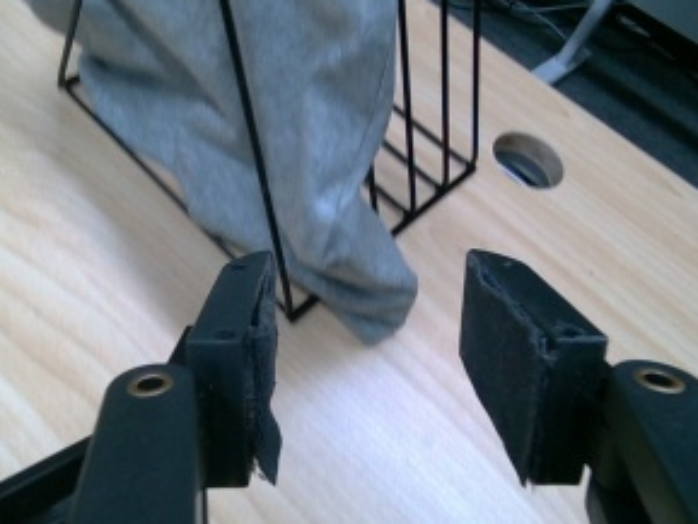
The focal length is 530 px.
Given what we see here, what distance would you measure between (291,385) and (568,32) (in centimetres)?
182.4

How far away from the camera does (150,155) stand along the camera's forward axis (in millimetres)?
272

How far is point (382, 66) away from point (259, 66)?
0.140 feet

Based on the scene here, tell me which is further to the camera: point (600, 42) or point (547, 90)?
point (600, 42)

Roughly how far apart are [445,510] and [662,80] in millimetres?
1881

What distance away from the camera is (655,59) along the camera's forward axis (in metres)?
1.753

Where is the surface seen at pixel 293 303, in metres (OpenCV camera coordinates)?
(-0.027, 0.020, 0.250)

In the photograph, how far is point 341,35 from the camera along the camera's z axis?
154 millimetres

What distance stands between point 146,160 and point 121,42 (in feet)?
0.193

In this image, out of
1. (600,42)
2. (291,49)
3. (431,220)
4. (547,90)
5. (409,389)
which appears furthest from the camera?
(600,42)

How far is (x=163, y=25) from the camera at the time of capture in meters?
0.208

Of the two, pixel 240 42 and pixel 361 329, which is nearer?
pixel 240 42

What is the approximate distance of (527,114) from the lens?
1.227 feet

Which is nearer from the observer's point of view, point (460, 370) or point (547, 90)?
point (460, 370)

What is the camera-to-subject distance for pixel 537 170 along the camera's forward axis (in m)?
0.362

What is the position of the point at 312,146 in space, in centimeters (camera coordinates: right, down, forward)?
(-1.2, -3.8, 17.0)

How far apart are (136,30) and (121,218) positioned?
88 mm

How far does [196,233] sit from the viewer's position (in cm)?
25.8

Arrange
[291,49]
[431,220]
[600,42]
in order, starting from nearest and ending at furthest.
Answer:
[291,49]
[431,220]
[600,42]

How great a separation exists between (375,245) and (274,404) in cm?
8.2

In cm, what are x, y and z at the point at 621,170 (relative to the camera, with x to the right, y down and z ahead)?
(18.6, -6.3, 36.6)

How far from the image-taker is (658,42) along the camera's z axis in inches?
70.19

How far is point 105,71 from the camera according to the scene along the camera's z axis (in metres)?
0.280
